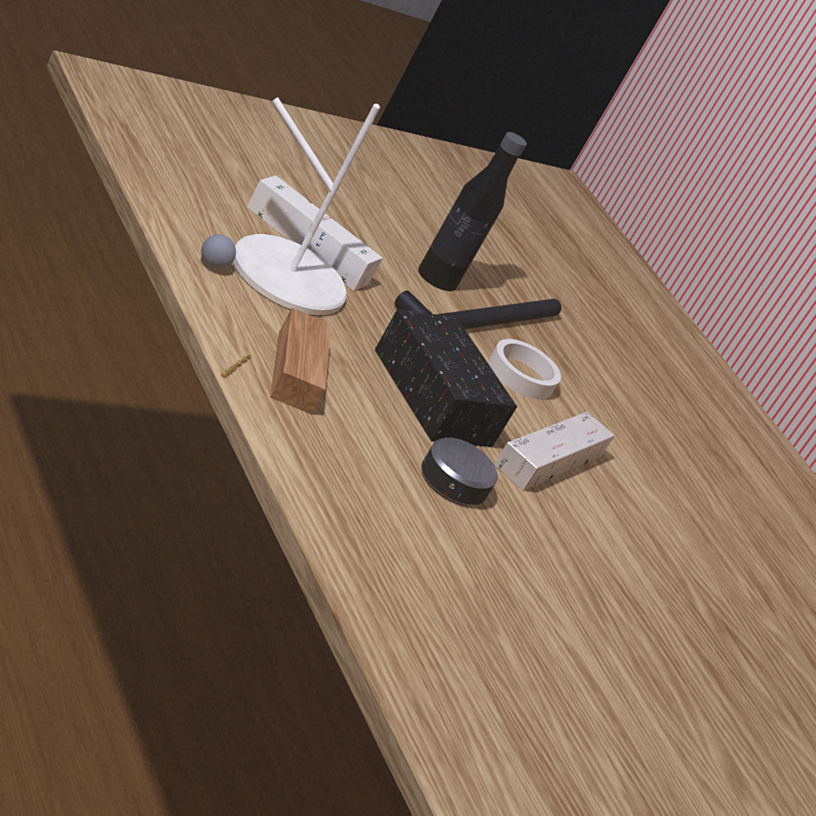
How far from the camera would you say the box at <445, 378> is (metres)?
2.14m
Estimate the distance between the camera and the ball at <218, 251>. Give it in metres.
2.20m
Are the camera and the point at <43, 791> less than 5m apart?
Yes
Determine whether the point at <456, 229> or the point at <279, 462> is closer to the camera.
The point at <279, 462>
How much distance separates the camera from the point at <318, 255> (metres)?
2.35m
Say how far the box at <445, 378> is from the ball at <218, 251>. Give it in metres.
0.32m
